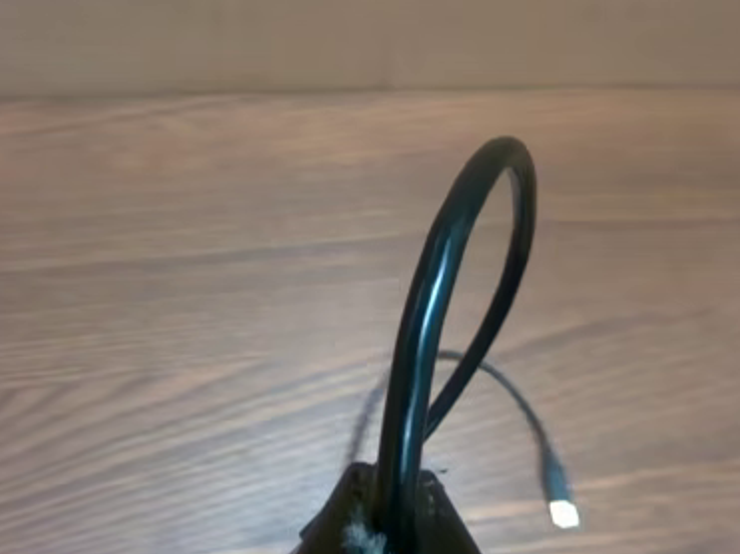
How far into the scene is pixel 76,331, counting from the camera? Measure in mm. Roughly is fine.
Answer:
I'd say 451mm.
Depth-wise, pixel 302,94 or pixel 465,415: which comes first?
Answer:
Pretty sure it's pixel 465,415.
How much more distant from the viewpoint is pixel 226,16 than pixel 192,509? Measure in mm. Roughly is fine.
Answer:
Roughly 105mm.
